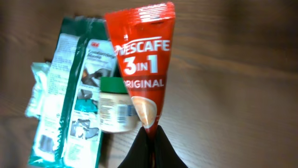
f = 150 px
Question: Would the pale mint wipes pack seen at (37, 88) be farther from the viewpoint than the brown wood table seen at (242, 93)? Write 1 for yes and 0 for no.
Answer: 1

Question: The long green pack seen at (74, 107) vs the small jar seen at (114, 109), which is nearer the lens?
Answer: The small jar.

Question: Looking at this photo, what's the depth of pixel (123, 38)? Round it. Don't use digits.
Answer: Eight centimetres.

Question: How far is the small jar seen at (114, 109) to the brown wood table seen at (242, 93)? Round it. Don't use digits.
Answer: Nineteen centimetres.

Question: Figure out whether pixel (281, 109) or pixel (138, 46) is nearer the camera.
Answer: Pixel (138, 46).

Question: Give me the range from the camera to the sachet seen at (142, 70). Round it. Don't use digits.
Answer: Eight centimetres.

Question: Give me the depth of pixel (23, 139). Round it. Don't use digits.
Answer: Thirty-seven centimetres.

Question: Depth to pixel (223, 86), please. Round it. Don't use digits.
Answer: Twenty-four centimetres.

